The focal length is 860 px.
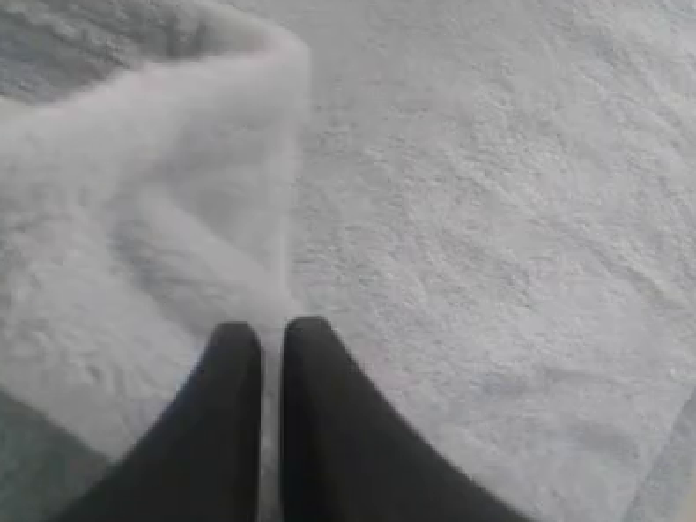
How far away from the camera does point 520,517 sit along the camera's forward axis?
0.073 meters

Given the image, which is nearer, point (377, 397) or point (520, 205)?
point (377, 397)

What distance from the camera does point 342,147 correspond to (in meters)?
0.238

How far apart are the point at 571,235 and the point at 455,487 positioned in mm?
225

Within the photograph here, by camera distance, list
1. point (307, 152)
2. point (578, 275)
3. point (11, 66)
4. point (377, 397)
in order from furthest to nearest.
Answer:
point (578, 275), point (307, 152), point (11, 66), point (377, 397)

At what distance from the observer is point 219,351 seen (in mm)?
104

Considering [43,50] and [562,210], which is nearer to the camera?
[43,50]

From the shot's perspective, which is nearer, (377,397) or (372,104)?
(377,397)

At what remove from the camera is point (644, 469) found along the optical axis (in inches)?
12.37

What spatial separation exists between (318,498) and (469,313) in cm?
18.8

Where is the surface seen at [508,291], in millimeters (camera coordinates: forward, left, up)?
(272, -49, -9)

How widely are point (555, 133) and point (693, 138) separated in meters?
0.079

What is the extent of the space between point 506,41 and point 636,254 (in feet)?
0.302

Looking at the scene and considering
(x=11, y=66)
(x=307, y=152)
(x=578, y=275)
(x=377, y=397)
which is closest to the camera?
(x=377, y=397)

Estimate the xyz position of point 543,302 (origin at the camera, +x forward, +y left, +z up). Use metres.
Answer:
(0.282, -0.061, -0.013)

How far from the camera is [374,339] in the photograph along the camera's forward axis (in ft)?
0.794

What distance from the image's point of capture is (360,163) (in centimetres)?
24.1

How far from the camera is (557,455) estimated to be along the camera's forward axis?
0.288 meters

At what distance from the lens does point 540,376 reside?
28.1 centimetres

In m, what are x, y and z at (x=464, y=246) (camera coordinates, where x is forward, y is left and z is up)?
(0.262, -0.034, 0.005)

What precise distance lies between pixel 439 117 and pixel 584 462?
4.85 inches

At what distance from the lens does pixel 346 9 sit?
238 mm

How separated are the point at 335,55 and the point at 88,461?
12.2 centimetres
